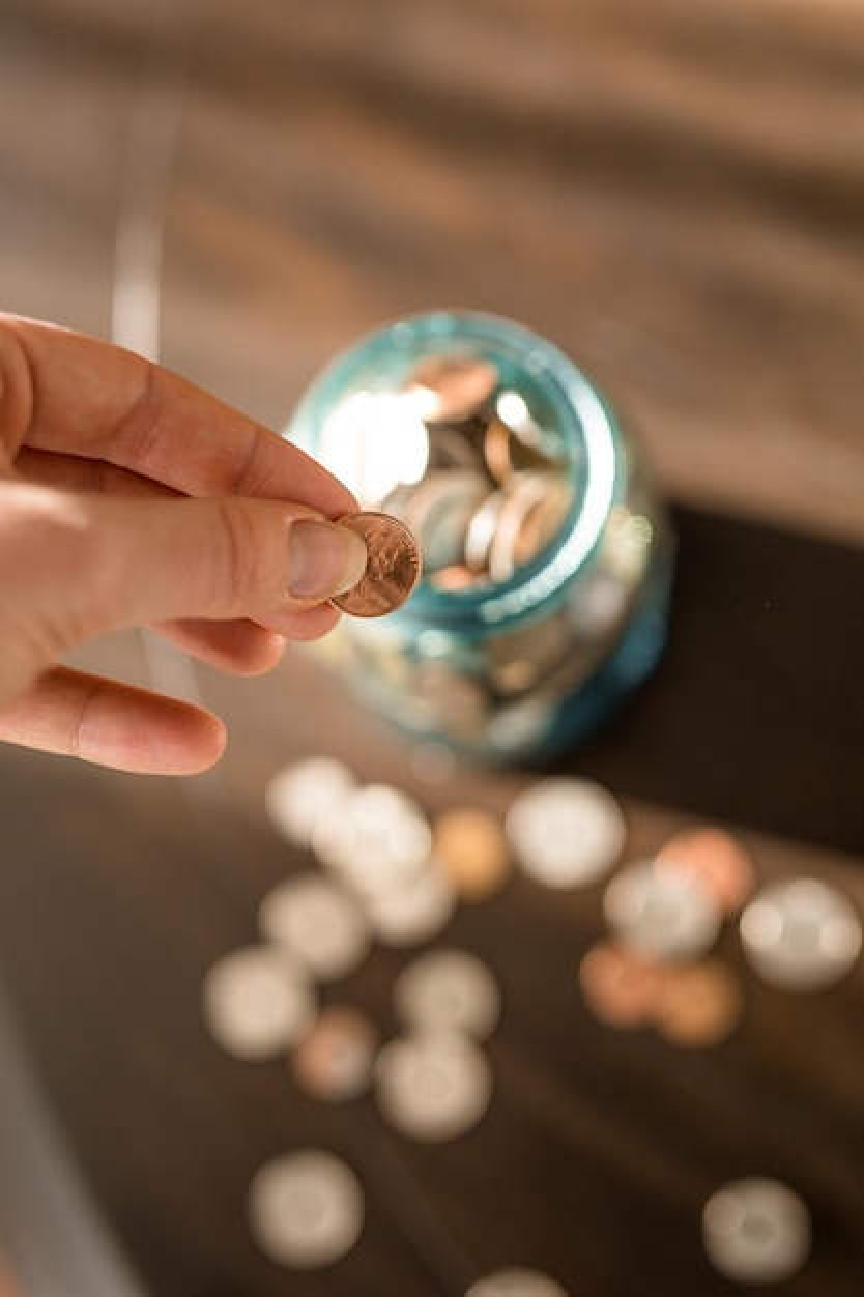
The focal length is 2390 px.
the jar rim at pixel 566,405 physical width = 6.0 cm
physical length of the gold colored coin at pixel 382,566 = 1.9 cm
the jar mouth at pixel 407,448_width = 6.2 cm
grip width for the silver coin at pixel 305,1208 = 2.4 cm
width (the glass jar at pixel 494,535) = 7.1 cm
the silver coin at pixel 305,1208 distance to camera = 47.8 cm
